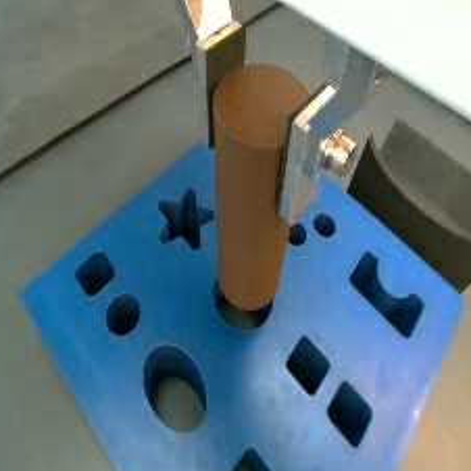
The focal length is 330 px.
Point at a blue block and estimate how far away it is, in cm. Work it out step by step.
Position in the image: (330, 392)
Edge pixels: (116, 464), (391, 235)
Span in pixels = sqrt((391 - 116)^2 + (464 - 235)^2) = 358 px
Physical span ≈ 23.3 cm
Depth = focal length * physical span / span in pixels = 330 * 23.3 / 358 = 21.5 cm
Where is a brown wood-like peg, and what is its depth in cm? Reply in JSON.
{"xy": [253, 105], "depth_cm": 13.2}
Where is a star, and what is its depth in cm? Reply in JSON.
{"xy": [184, 219], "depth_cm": 28.5}
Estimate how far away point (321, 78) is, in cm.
45.0
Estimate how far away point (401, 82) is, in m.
0.48
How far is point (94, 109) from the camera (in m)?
0.37
